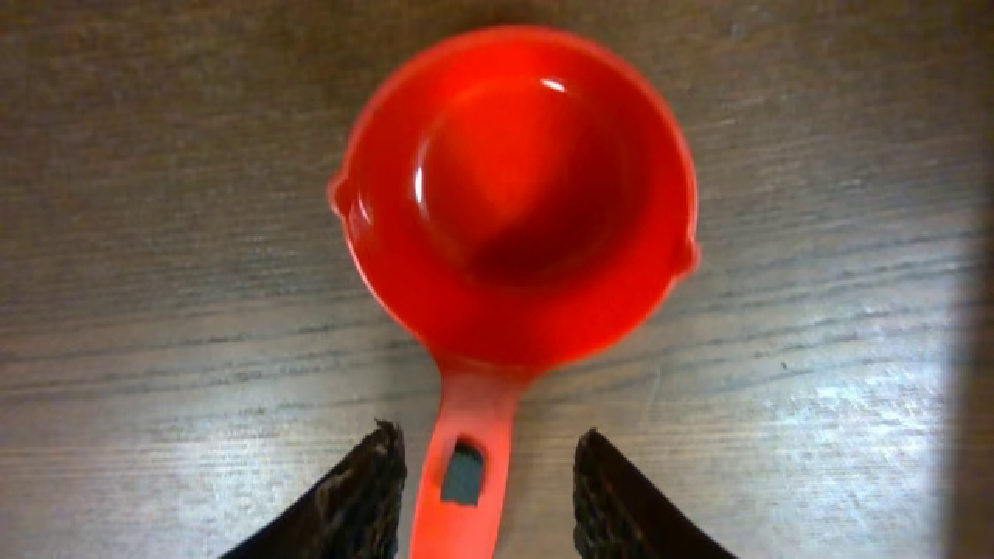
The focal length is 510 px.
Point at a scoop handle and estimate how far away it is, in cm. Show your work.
Pixel: (457, 528)
Edge pixels: (426, 458), (509, 469)
Size in the image = √((509 − 426)² + (469 − 458)²) = 84 px
Actual size ≈ 2.0 cm
Distance = focal length × actual size ÷ size in the image = 510 × 2.0 ÷ 84 = 12.1 cm
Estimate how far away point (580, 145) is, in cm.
10.2
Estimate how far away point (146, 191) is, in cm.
11.6
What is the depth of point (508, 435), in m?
0.120
